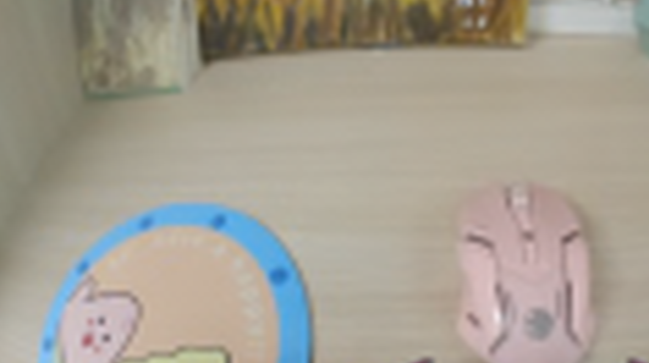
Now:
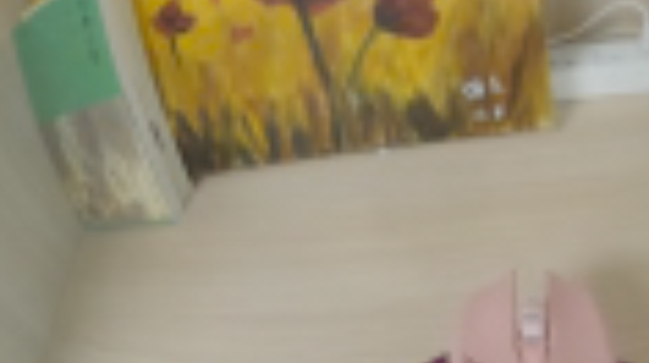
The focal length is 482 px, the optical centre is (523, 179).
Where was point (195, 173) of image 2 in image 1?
[208, 53]
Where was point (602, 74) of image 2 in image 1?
[568, 15]
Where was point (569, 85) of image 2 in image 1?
[541, 20]
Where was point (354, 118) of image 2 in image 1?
[363, 13]
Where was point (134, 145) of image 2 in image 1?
[166, 10]
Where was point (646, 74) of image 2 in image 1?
[604, 19]
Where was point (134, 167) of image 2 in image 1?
[159, 31]
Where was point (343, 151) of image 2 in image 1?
[346, 44]
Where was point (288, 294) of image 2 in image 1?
[284, 132]
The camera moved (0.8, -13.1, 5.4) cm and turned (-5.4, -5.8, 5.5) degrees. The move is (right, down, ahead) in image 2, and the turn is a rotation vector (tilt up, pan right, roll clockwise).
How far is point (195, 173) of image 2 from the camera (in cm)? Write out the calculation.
Match in image 1: (208, 53)
Lens distortion: too large to triangulate
Estimated depth ≈ 37.3 cm
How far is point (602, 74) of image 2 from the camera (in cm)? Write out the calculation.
Match in image 1: (568, 15)
Lens distortion: too large to triangulate
Estimated depth ≈ 40.2 cm
